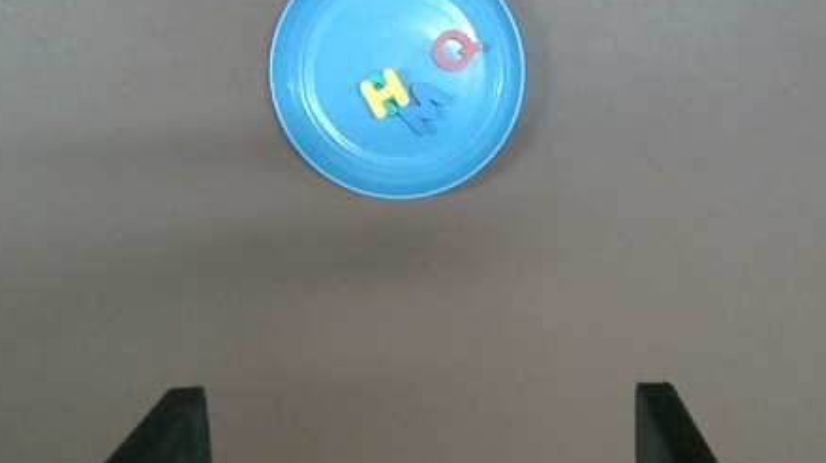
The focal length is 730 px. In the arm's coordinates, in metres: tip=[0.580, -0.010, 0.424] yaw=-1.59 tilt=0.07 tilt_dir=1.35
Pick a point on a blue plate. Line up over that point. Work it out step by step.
Blue plate: pixel (389, 10)
Spot straight below the gripper: (487, 153)
Error right in the picture ~ -0.076 m
Error up in the picture ~ 0.114 m
Picture right, in the arm's axes = (cos(yaw), sin(yaw)) = (cos(-1.59), sin(-1.59)) = (-0.019, -1.000)
Picture up, in the arm's axes = (-sin(yaw), cos(yaw)) = (1.000, -0.019)
Move = error right * picture right + error up * picture up = -0.076 * (-0.019, -1.000) + 0.114 * (1.000, -0.019) = (0.115, 0.074) m
Goal = tip + move = (0.580, -0.010) + (0.115, 0.074) = (0.695, 0.064) m
Distance to move = sqrt(0.115**2 + 0.074**2) = 0.137 m
Lined up before the move (within 0.02 m)? 0.137 >= 0.02, so no
